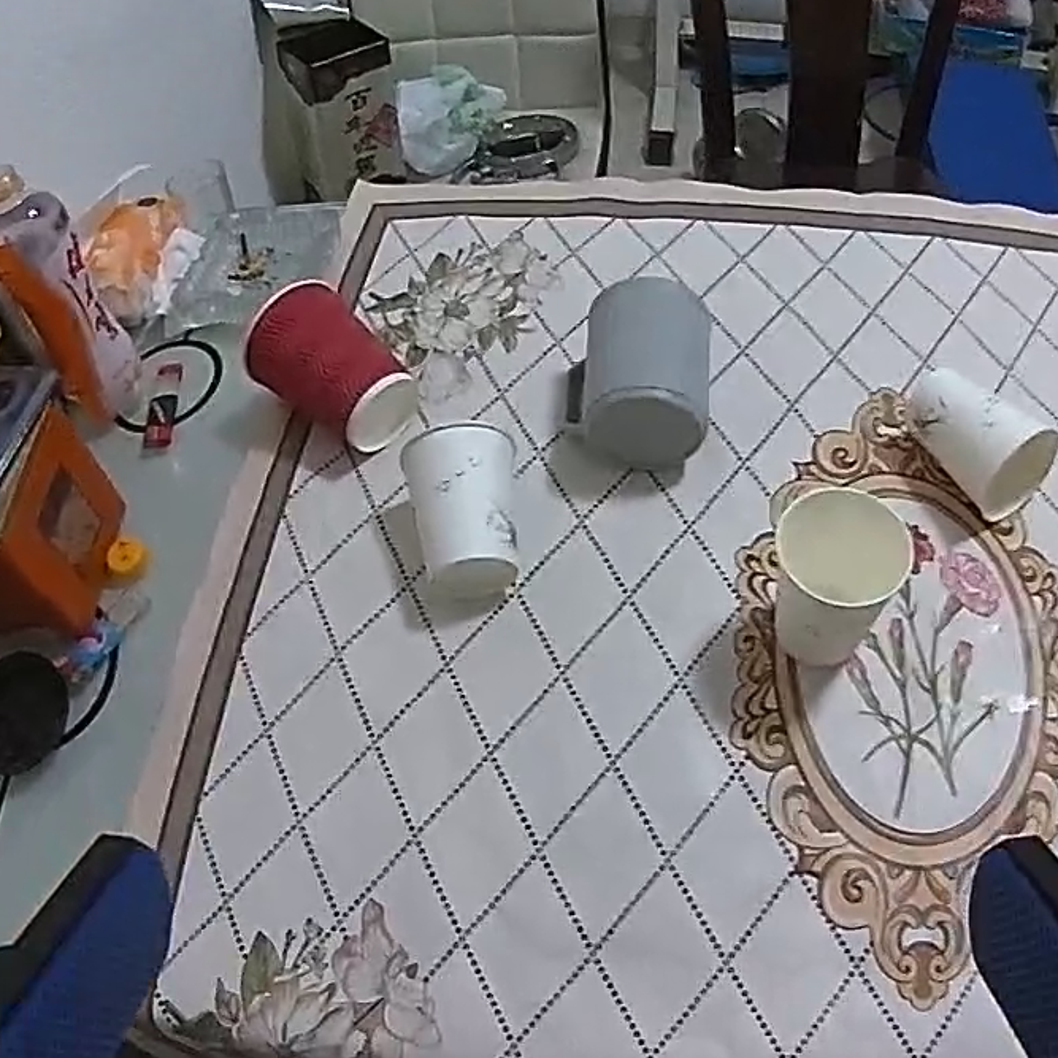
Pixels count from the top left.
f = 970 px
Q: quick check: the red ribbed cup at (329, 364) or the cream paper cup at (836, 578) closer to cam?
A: The cream paper cup, it seems.
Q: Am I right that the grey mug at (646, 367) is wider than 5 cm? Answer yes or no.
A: yes
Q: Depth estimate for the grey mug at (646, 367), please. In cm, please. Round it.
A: Roughly 59 cm.
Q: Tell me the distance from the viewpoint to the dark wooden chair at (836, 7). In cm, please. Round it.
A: The camera is 117 cm from the dark wooden chair at (836, 7).
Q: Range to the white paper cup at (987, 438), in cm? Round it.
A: It's 56 cm away.
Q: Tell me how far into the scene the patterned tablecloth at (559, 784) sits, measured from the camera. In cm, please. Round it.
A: Somewhere near 52 cm.
